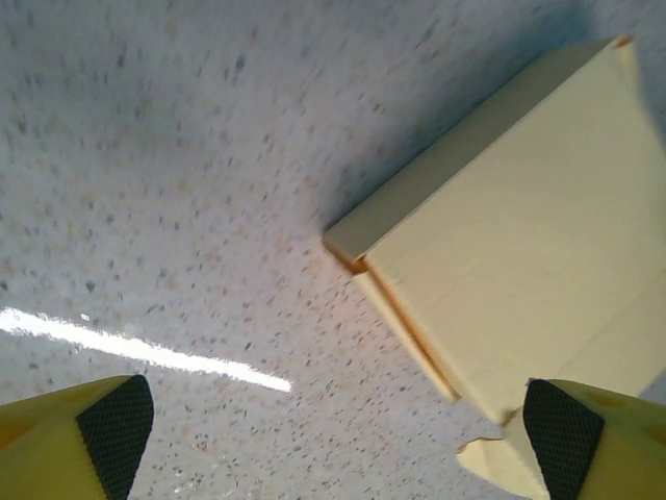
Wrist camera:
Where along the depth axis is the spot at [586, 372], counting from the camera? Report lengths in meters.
0.188
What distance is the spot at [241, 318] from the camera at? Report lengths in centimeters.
18.9
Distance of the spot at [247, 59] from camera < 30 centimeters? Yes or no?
Yes.
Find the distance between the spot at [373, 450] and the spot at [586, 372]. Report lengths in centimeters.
13.3
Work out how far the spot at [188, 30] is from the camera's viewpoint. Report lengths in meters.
0.144
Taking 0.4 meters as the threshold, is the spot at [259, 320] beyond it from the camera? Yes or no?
No.
